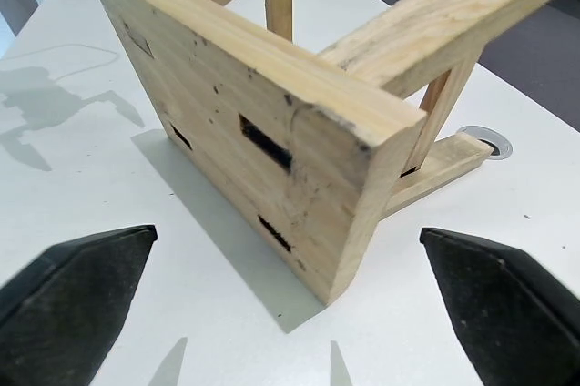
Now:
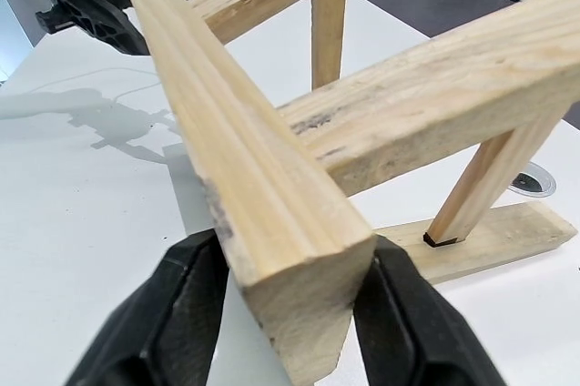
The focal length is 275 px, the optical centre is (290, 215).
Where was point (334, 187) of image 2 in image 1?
moved
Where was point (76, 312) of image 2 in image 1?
hidden
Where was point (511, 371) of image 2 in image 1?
hidden
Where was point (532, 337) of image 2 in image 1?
hidden
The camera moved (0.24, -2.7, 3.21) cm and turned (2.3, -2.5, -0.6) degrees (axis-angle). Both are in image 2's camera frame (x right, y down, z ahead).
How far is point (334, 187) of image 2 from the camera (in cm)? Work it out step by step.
Same point in image 1: it moved, so can't triangulate
Depth ≈ 6.8 cm
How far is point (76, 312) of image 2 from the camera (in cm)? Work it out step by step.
Same point in image 1: hidden, so can't triangulate
Depth ≈ 17.3 cm
